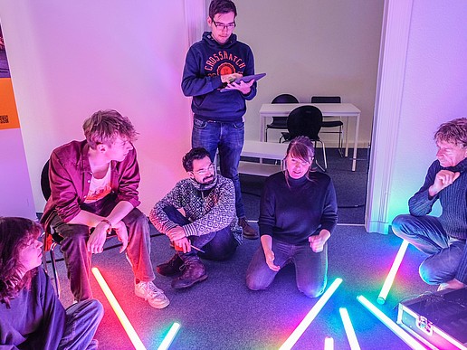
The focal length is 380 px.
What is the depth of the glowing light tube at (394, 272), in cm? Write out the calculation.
Edge pixels: (406, 241), (379, 304)
Real size ≈ 38.1 cm
Size in pixels = √((406 - 379)² + (304 - 241)²) = 69 px
Distance from the camera = focal length · real size / size in pixels = 380 · 38.1 / 69 = 209.8 cm
